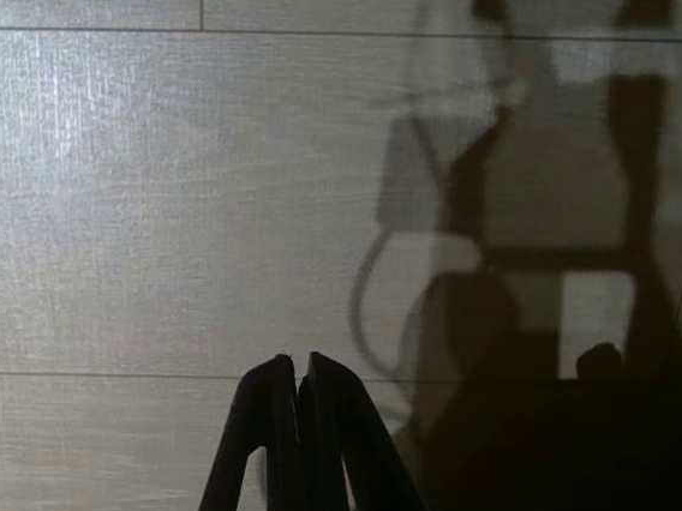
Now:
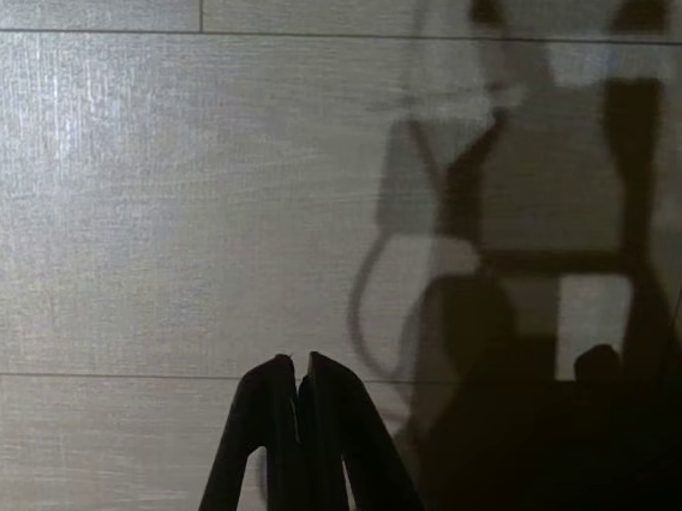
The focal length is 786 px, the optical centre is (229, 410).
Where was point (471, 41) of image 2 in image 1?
[473, 39]
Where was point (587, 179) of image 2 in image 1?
[590, 177]
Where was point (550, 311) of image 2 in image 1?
[553, 308]
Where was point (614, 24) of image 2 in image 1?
[617, 21]
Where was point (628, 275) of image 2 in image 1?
[631, 272]
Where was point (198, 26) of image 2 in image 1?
[199, 24]
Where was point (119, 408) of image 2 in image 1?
[120, 407]
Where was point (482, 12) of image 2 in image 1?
[484, 9]
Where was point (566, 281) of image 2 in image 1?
[569, 278]
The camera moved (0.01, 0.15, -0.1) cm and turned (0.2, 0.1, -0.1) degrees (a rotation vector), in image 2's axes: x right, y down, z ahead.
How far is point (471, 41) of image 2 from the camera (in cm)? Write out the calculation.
Same point in image 1: (473, 39)
Lens distortion: small
Without the rotation = (473, 39) rotated by (-0.2, -0.1, 0.1) degrees = (472, 43)
Parallax in y = 43 - 41 = 2 px, too small to triangulate
Depth by eye ≈ 40.9 cm
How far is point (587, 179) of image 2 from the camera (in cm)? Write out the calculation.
Same point in image 1: (590, 177)
Lens distortion: small
Without the rotation = (590, 177) rotated by (-0.2, -0.1, 0.1) degrees = (588, 181)
Parallax in y = 181 - 179 = 2 px, too small to triangulate
Depth by eye ≈ 43.6 cm
